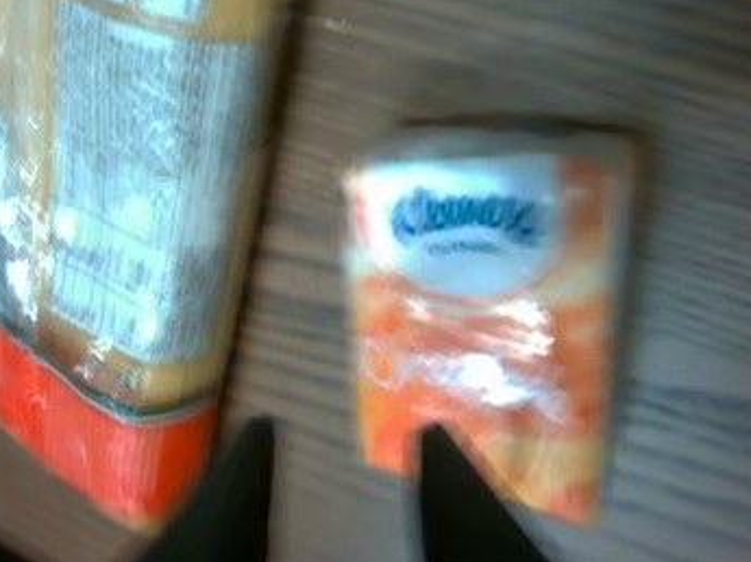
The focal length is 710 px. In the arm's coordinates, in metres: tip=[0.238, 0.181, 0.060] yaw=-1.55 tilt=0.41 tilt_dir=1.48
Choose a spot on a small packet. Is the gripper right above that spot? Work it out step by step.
Small packet: pixel (484, 201)
Going straight down, the gripper lands at: (440, 309)
Gap right in the picture ≈ 0.006 m
Gap up in the picture ≈ 0.023 m
Picture right, in the arm's axes = (cos(yaw), sin(yaw)) = (cos(-1.55), sin(-1.55)) = (0.021, -1.000)
Picture up, in the arm's axes = (-sin(yaw), cos(yaw)) = (1.000, 0.021)
Move = gap right · picture right + gap up · picture up = 0.006 · (0.021, -1.000) + 0.023 · (1.000, 0.021) = (0.023, -0.006) m
Goal = tip + move = (0.238, 0.181) + (0.023, -0.006) = (0.261, 0.175) m
Distance to move = √(0.023² + (-0.006)²) = 0.024 m
Lined up (within 0.02 m)? 0.024 ≥ 0.02, so no
